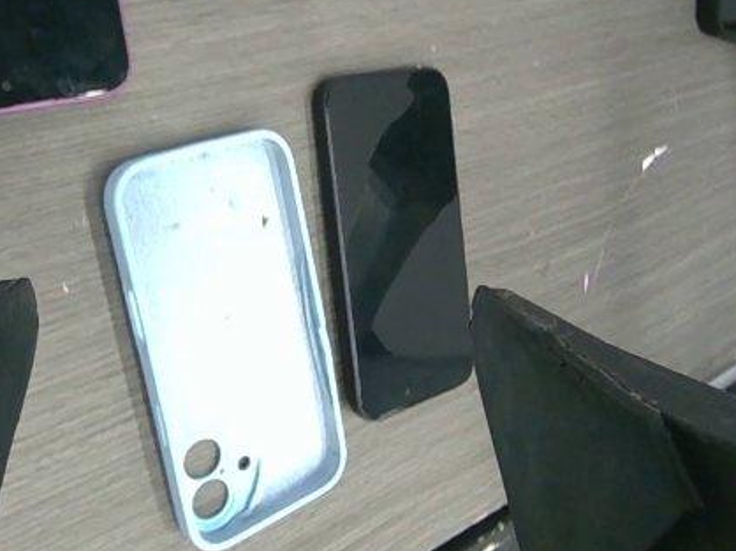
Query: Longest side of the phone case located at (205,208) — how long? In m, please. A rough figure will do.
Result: It measures roughly 0.15 metres.
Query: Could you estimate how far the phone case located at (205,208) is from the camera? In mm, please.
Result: 284 millimetres, roughly.
